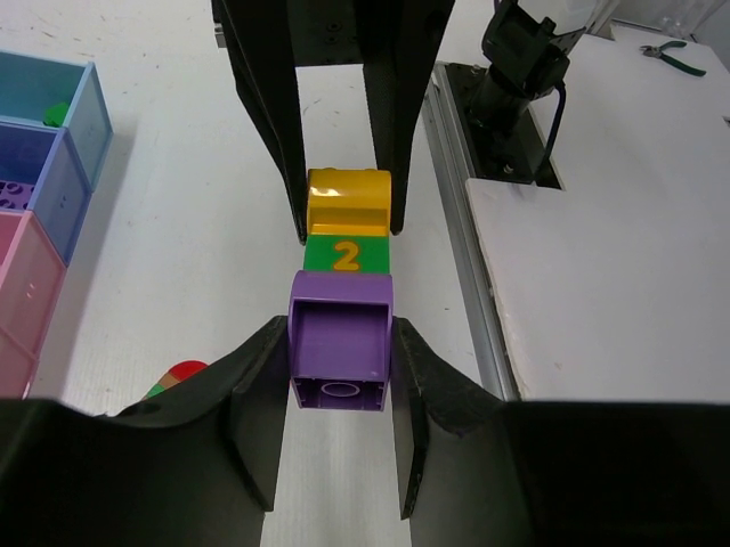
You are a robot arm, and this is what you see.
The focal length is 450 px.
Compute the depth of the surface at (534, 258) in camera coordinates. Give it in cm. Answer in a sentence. Its depth is about 46.5 centimetres.
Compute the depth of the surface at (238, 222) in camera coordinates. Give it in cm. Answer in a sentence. Its depth is about 40.4 centimetres.
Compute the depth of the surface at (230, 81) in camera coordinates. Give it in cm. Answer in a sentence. Its depth is about 49.0 centimetres.
